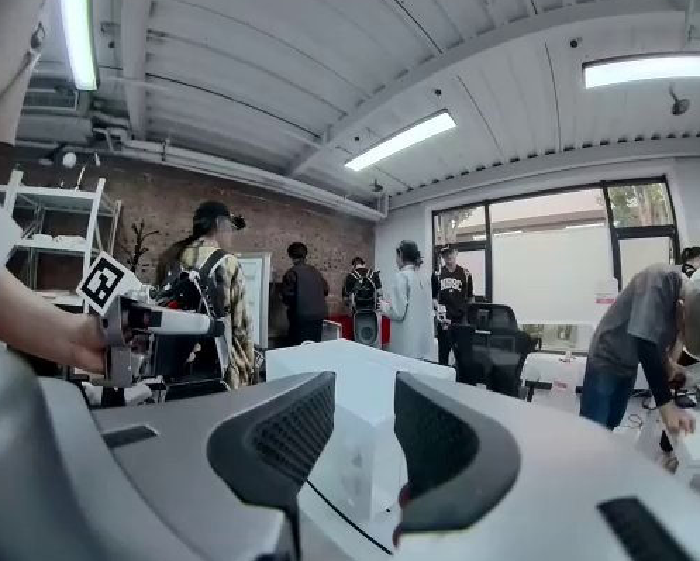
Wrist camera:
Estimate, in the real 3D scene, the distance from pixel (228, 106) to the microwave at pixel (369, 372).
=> 101.2 inches.
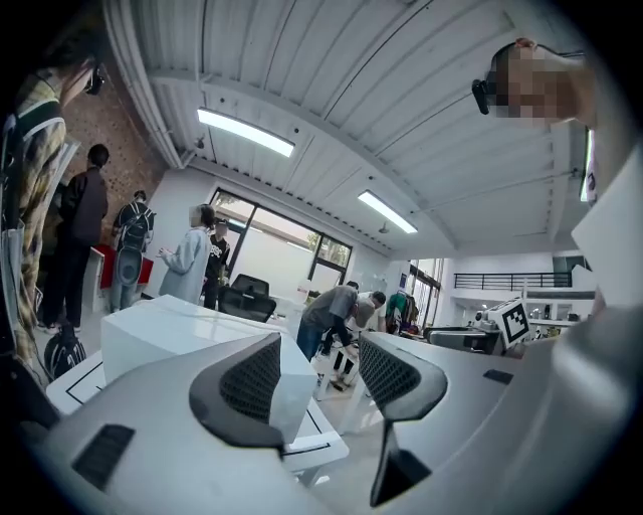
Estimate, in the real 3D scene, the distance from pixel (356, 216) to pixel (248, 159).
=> 95.6 inches.
